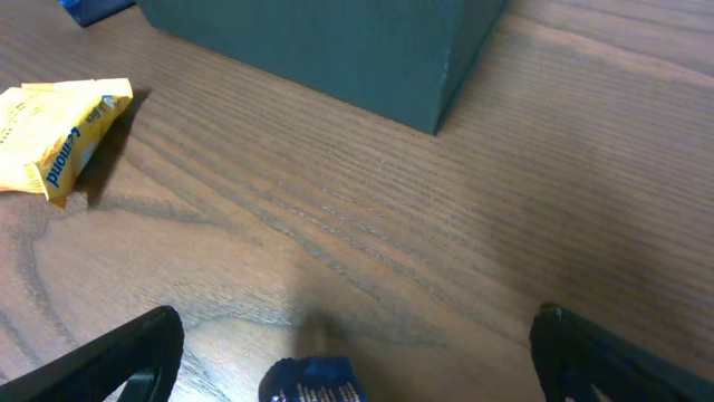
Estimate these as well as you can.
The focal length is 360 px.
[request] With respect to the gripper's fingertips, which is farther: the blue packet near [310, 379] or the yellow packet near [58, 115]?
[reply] yellow packet
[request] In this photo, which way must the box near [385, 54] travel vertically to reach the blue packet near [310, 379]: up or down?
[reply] down
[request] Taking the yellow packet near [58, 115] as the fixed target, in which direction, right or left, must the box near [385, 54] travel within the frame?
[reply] left
